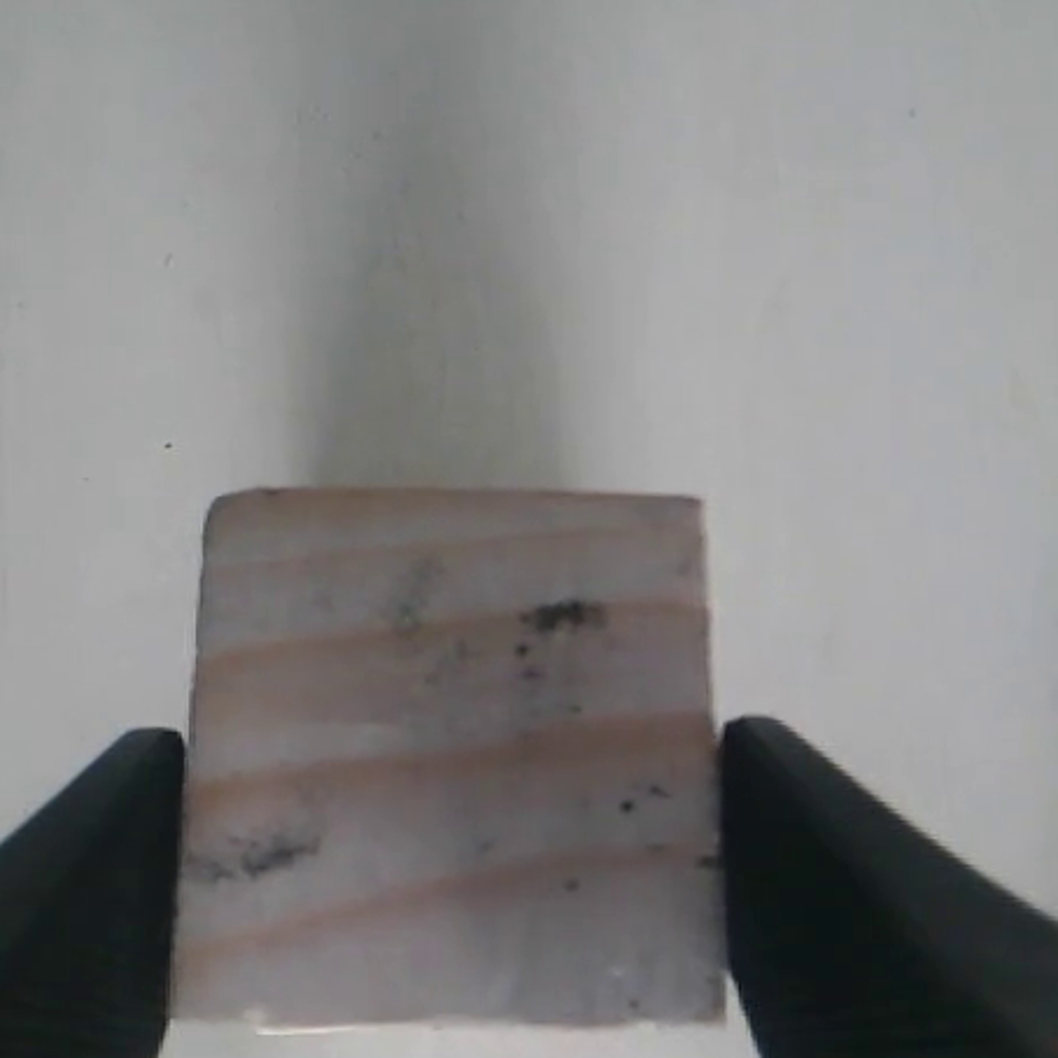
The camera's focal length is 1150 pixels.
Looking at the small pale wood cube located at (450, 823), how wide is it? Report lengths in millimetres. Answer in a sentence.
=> The physical width of the small pale wood cube located at (450, 823) comes out to 48 millimetres.
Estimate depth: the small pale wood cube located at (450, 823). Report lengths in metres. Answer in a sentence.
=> The distance between the lens and the small pale wood cube located at (450, 823) is 0.103 metres.
